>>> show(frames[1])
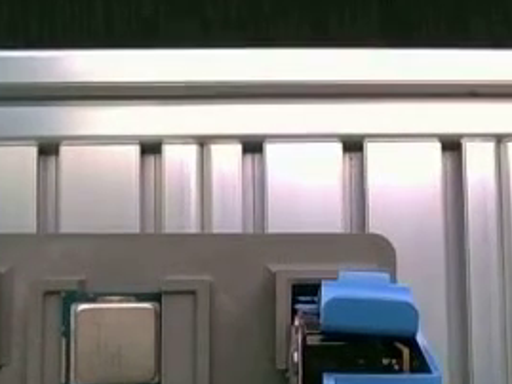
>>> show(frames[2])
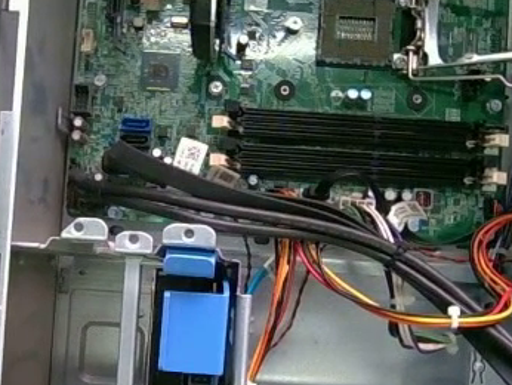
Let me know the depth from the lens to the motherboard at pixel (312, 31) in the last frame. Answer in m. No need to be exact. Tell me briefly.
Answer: Somewhere near 0.35 meters.
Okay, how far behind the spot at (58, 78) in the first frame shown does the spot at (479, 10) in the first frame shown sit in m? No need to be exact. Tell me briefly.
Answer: 0.85 meters.
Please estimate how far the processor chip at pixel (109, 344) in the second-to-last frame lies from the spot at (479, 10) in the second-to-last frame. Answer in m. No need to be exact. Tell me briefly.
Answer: roughly 1.02 meters
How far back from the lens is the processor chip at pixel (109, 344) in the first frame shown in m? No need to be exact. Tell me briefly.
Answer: About 0.27 meters.
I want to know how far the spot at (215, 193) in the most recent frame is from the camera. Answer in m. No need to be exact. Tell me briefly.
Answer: Approximately 0.26 meters.
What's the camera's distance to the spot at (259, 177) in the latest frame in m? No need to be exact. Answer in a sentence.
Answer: It's 0.33 meters away.
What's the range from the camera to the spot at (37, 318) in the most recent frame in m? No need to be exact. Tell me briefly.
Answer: About 0.29 meters.
